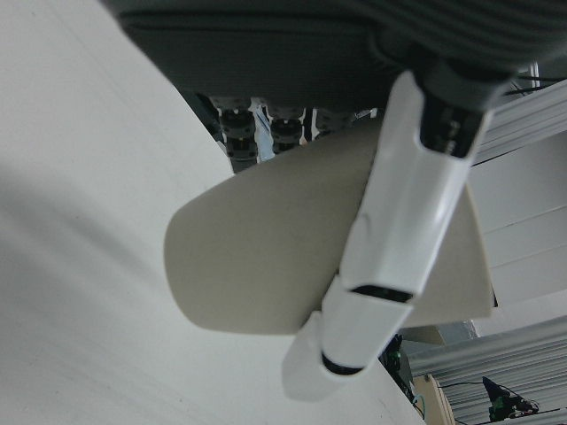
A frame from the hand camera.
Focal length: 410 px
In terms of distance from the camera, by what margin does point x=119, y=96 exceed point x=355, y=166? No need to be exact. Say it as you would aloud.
Thirty-one centimetres.
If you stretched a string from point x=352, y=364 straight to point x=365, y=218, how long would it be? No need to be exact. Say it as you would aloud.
Four centimetres.
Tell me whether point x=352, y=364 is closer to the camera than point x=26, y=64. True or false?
True.
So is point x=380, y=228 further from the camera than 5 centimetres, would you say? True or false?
True.
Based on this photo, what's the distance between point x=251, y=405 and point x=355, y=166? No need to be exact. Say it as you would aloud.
Forty centimetres.
